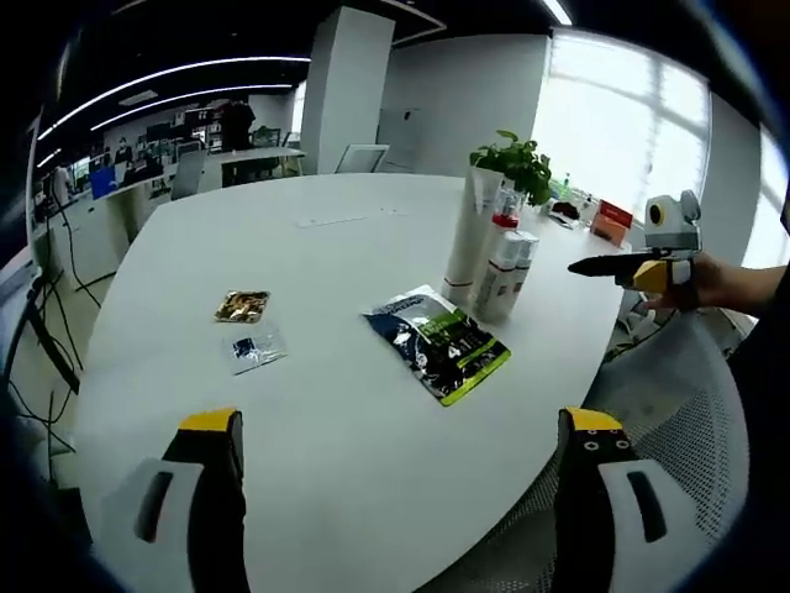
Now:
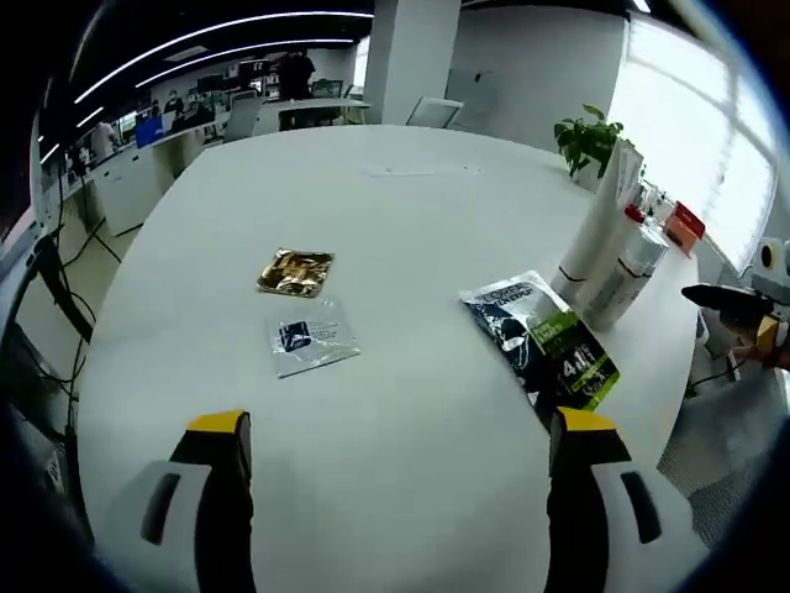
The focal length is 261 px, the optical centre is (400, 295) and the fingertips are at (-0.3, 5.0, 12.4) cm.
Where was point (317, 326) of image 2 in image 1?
[259, 340]
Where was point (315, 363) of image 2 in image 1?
[258, 363]
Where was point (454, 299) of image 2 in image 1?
[357, 314]
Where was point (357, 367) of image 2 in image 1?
[287, 363]
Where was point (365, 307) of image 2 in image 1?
[293, 325]
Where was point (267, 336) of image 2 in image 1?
[223, 351]
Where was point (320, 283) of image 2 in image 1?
[260, 312]
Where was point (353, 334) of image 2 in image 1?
[285, 342]
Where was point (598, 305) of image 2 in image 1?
[481, 301]
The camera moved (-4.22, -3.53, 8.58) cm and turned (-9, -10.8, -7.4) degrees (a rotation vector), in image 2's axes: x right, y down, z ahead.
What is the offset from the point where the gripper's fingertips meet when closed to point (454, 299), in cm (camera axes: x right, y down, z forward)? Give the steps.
Match in image 1: (357, 314)
Lens distortion: small
With the camera's turn undone = (357, 314) rotated by (9, 10.8, 7.4) degrees = (407, 270)
Shift in x = 407 - 454 = -47 px
Pixels from centre = 407 - 400 = 7 px
Depth = (focal length · move right - pixels from centre · move ahead) / shift = (261 · (-4.22) - 7 · 8.58) / (-47) = (-1101.42 - 60.06) / (-47) = -1161.48 / (-47) = 24.7 cm
Right of the camera = (x - centre x) · depth / focal length = (454 - 400) · 24.7 / 261 = 5.1 cm
Down from the camera = (y - centre y) · depth / focal length = (299 - 295) · 24.7 / 261 = 0.4 cm
From the fingertips = (right, down, depth) - fingertips = (5.1, 0.4, 24.7) - (-0.3, 5.0, 12.4) = (5.4, -4.6, 12.3) cm
Between the fingers? no
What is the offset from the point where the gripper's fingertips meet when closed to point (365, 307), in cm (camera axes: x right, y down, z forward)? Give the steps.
Match in image 1: (293, 325)
Lens distortion: small
With the camera's turn undone = (293, 325) rotated by (9, 10.8, 7.4) degrees = (347, 273)
Shift in y = 273 - 307 = -34 px
Pixels from centre = 273 - 295 = -22 px
Depth = (focal length · move down - pixels from centre · move ahead) / shift = (261 · (-3.53) - (-22) · 8.58) / (-34) = (-921.33 - (-188.76)) / (-34) = -732.57 / (-34) = 21.5 cm
Right of the camera = (x - centre x) · depth / focal length = (365 - 400) · 21.5 / 261 = -2.9 cm
Down from the camera = (y - centre y) · depth / focal length = (307 - 295) · 21.5 / 261 = 1.0 cm
From the fingertips = (right, down, depth) - fingertips = (-2.9, 1.0, 21.5) - (-0.3, 5.0, 12.4) = (-2.6, -4.0, 9.1) cm
Between the fingers? no
